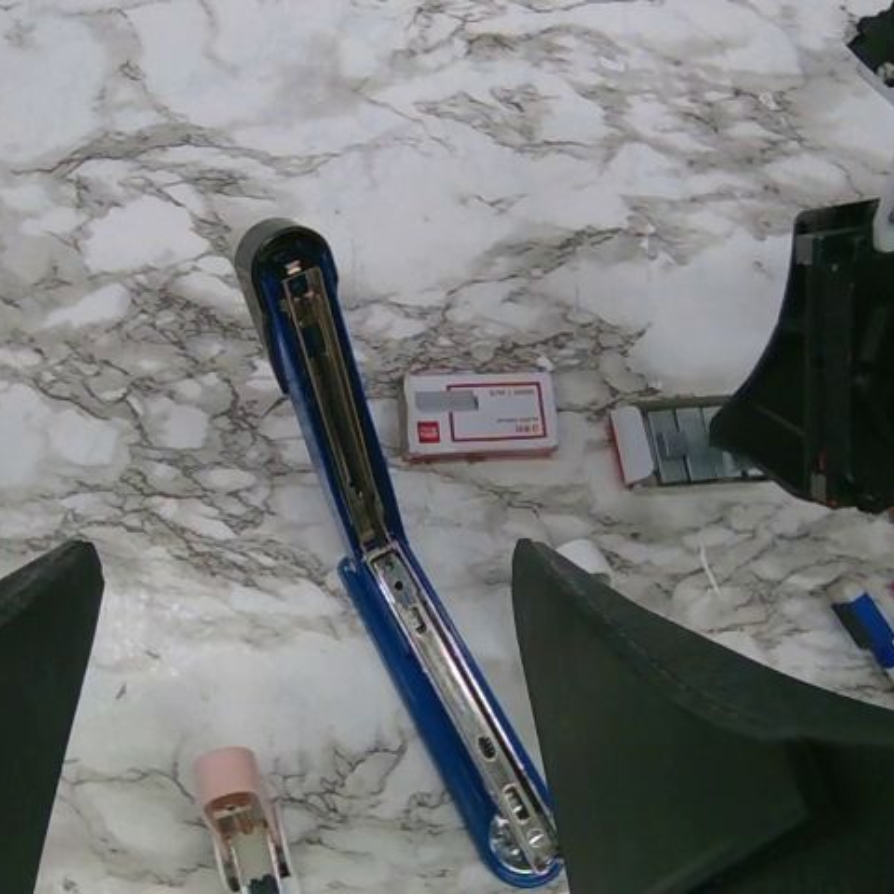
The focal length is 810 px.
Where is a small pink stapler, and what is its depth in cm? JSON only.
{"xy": [233, 799], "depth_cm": 26.6}
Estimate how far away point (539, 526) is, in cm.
36.5
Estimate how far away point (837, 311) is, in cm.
24.6
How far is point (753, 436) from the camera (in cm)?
32.5
